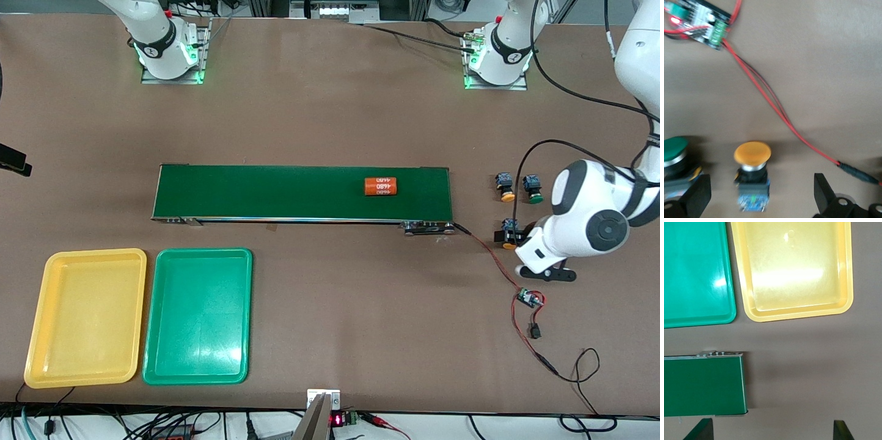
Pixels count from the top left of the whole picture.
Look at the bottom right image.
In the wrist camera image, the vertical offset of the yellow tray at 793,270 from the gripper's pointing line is 21.4 centimetres up.
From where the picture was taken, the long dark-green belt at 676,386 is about 49.3 centimetres away.
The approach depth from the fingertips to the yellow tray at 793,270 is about 36.3 centimetres.
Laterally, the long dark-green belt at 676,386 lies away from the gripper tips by 25.8 centimetres to the left.
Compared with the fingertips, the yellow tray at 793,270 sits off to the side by 2.5 centimetres to the right.
